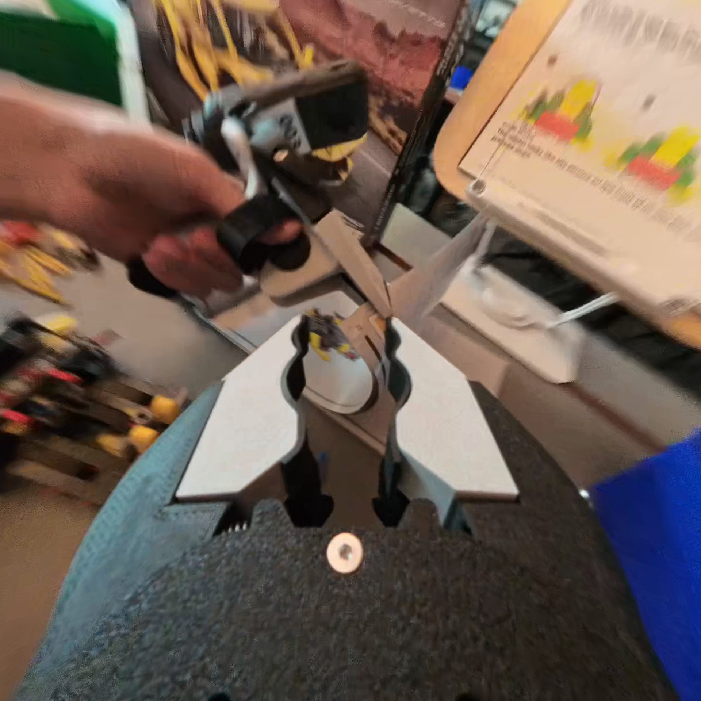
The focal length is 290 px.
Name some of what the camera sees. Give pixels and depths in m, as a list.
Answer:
- wooden board (474, 125): 0.294 m
- partly built lego model (64, 387): 0.170 m
- blue bin (652, 550): 0.196 m
- bench (159, 333): 0.240 m

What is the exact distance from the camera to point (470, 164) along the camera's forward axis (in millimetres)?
299

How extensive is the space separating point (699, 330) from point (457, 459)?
1.048 ft

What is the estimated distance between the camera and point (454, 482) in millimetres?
64

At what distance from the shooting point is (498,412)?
8.2 cm

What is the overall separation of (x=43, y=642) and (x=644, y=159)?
0.489 m

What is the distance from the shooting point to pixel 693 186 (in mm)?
232

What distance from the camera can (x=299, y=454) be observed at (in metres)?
0.071

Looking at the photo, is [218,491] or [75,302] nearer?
[218,491]

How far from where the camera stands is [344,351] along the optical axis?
0.283m

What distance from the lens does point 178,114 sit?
15.87 inches

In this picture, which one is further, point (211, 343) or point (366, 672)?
point (211, 343)

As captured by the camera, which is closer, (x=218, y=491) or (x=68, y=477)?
(x=218, y=491)

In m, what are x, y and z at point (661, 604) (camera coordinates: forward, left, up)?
(0.180, -0.190, -0.155)

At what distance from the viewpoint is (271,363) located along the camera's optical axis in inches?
3.97

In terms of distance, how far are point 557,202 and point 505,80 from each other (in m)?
0.127

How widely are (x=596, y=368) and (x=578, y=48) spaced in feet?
1.131

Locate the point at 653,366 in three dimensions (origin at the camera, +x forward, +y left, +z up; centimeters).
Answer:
(177.4, -182.7, -9.8)
